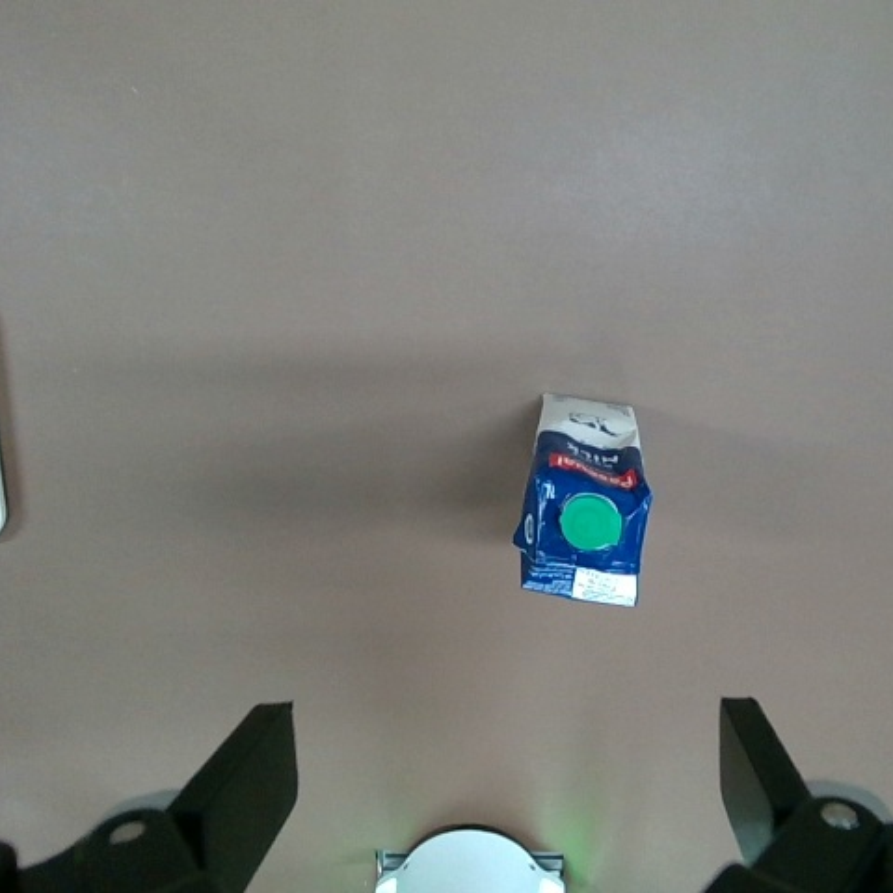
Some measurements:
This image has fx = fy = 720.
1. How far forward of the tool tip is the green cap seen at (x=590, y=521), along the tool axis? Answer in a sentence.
The along-axis distance from the fingertips to the green cap seen at (x=590, y=521) works out to 9.6in.
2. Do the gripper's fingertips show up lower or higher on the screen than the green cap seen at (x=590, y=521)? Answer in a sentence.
The gripper's fingertips are lower in the image.
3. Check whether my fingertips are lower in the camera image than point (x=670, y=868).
No.
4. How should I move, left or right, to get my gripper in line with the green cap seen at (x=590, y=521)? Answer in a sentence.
To line up with the green cap seen at (x=590, y=521), the gripper must shift right.
